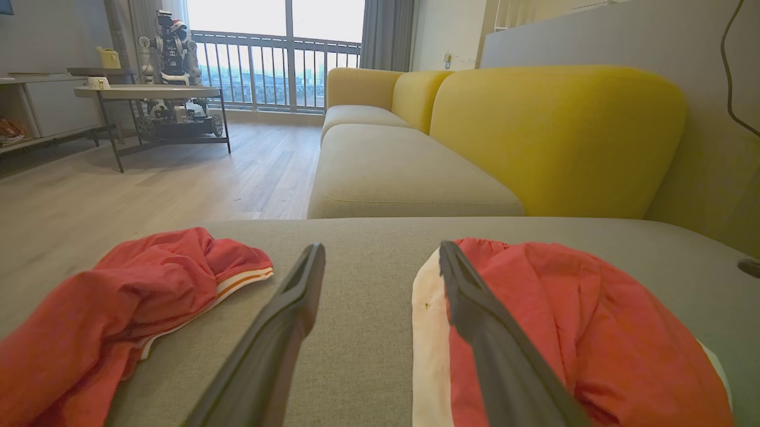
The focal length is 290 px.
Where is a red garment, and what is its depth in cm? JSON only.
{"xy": [167, 274], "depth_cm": 24.8}
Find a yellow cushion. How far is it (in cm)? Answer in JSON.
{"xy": [568, 129], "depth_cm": 69.2}
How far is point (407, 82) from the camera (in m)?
2.217
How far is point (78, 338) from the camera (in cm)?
19.0
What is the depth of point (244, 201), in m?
1.453
